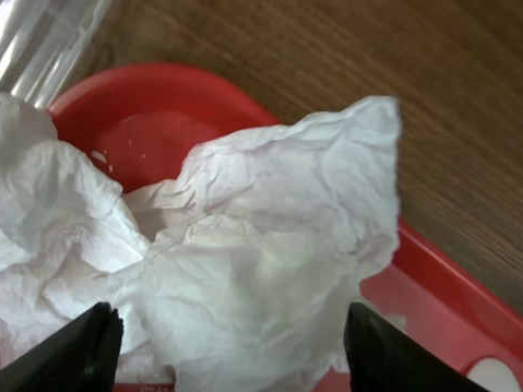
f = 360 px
[INFO] the white napkin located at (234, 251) position wrt fingertips: 1mm right; 6mm up; 24mm forward
[INFO] the red tray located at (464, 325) position wrt fingertips: 113mm right; 59mm down; 54mm forward
